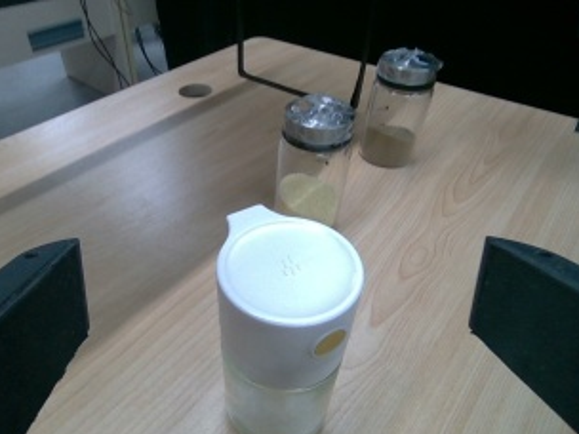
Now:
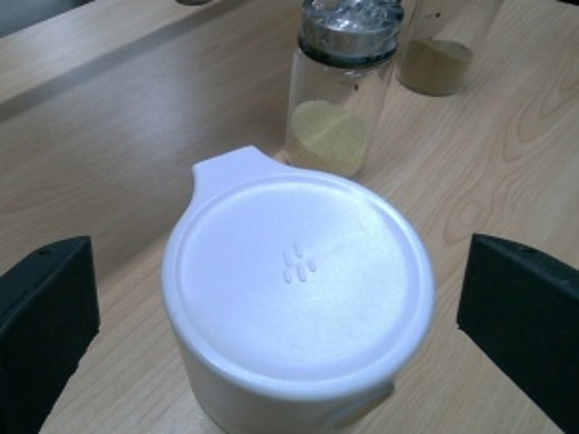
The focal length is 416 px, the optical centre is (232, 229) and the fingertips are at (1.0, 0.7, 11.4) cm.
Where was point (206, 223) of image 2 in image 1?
[239, 246]
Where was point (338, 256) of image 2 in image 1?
[311, 261]
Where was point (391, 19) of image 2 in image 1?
[346, 120]
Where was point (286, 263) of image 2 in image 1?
[284, 266]
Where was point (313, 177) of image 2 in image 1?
[298, 221]
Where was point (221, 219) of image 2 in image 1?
[247, 244]
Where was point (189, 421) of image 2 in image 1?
[212, 412]
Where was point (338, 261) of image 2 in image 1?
[311, 264]
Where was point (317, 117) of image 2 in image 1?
[298, 185]
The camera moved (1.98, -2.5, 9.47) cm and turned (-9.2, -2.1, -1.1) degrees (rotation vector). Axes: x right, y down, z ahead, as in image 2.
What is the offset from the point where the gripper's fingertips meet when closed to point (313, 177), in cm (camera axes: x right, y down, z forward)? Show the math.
In image 1: (298, 221)
Lens distortion: small
Corrected for the turn = (298, 221) rotated by (9.2, 2.1, 1.1) degrees = (316, 155)
Shift in y = 155 - 177 = -22 px
Pixels from centre = 155 - 229 = -74 px
Depth = (focal length * move down - pixels from centre * move ahead) / shift = (416 * (-2.5) - (-74) * 9.47) / (-22) = (-1040 - (-700.78)) / (-22) = -339.22 / (-22) = 15.4 cm
Right of the camera = (x - centre x) * depth / focal length = (313 - 232) * 15.4 / 416 = 3.0 cm
Down from the camera = (y - centre y) * depth / focal length = (177 - 229) * 15.4 / 416 = -1.9 cm
Offset = (right, down, depth) - fingertips = (3.0, -1.9, 15.4) - (1.0, 0.7, 11.4) = (2.0, -2.6, 4.0) cm
Between the fingers? no
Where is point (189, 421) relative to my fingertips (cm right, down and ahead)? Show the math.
In image 1: (212, 412)
Lens distortion: small
Corrected for the turn = (212, 412) rotated by (9.2, 2.1, 1.1) degrees = (225, 337)
Shift in y = 337 - 421 = -84 px
Pixels from centre = 337 - 229 = 108 px
Depth = (focal length * move down - pixels from centre * move ahead) / shift = (416 * (-2.5) - 108 * 9.47) / (-84) = (-1040 - 1022.76) / (-84) = -2062.76 / (-84) = 24.6 cm
Right of the camera = (x - centre x) * depth / focal length = (189 - 232) * 24.6 / 416 = -2.5 cm
Down from the camera = (y - centre y) * depth / focal length = (421 - 229) * 24.6 / 416 = 11.4 cm
Offset = (right, down, depth) - fingertips = (-2.5, 11.4, 24.6) - (1.0, 0.7, 11.4) = (-3.5, 10.7, 13.2) cm
Between the fingers? no
